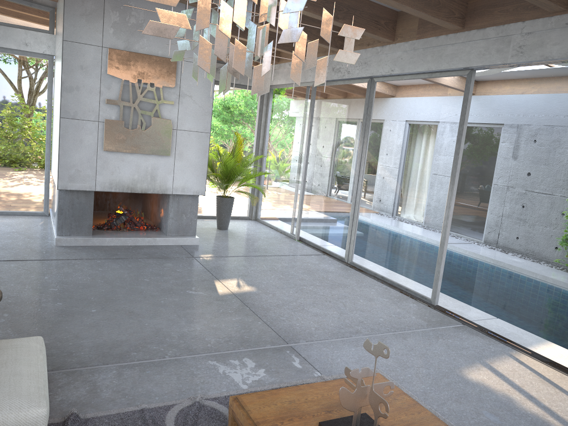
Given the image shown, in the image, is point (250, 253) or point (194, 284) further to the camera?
point (250, 253)

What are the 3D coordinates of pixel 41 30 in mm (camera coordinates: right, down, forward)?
(-3899, -2936, 7903)

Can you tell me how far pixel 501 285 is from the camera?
7.37 m

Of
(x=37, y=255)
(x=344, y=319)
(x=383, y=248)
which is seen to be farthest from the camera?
(x=383, y=248)

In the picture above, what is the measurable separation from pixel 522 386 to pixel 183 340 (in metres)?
2.81

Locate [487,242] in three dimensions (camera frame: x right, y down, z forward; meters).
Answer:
(4.20, 0.61, 10.17)

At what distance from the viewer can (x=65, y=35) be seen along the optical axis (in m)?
6.23

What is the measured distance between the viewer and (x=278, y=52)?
9.24 metres

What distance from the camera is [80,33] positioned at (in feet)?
20.7

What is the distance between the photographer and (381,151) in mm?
6794

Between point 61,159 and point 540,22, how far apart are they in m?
5.74

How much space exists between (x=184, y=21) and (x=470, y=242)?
9.74 meters

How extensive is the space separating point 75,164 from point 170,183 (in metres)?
1.30

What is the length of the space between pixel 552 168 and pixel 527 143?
0.71 metres

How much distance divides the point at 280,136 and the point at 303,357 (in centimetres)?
586

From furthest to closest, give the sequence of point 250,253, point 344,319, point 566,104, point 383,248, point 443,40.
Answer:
point 566,104 → point 250,253 → point 383,248 → point 443,40 → point 344,319

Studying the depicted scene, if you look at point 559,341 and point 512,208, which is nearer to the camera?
point 559,341

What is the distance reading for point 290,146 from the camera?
8.98 metres

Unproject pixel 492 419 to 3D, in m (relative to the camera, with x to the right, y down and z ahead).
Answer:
(1.46, 1.45, 3.44)

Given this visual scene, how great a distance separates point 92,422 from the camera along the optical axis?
2.91m

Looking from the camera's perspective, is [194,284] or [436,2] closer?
[436,2]

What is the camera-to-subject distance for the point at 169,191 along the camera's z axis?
721cm

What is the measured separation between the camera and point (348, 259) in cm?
744
